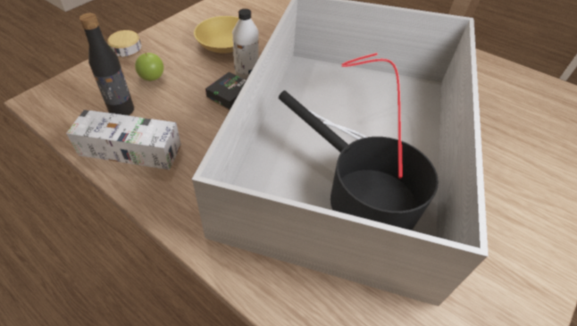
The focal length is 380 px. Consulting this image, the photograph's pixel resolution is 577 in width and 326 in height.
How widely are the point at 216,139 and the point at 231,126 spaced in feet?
0.191

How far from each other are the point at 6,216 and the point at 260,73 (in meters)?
1.595

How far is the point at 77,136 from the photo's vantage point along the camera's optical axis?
0.734m

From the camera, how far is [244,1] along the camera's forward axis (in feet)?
4.096

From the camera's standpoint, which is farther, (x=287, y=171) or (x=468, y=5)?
(x=468, y=5)

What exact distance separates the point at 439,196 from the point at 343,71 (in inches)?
16.69

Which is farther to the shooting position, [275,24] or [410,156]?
[275,24]

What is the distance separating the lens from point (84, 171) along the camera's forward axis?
75.6 cm

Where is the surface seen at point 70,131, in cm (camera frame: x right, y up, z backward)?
(-43.6, 6.3, -73.5)

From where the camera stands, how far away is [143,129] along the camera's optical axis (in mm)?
749

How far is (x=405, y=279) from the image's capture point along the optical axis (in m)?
0.587

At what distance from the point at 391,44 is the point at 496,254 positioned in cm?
53.2

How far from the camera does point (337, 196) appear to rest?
683mm

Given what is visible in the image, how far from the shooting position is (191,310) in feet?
4.739

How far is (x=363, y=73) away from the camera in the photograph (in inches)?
39.86

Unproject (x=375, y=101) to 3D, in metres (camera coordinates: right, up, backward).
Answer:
(0.207, 0.147, -0.942)

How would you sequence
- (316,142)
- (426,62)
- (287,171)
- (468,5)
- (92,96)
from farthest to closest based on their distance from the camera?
(468,5) > (426,62) > (92,96) > (316,142) > (287,171)
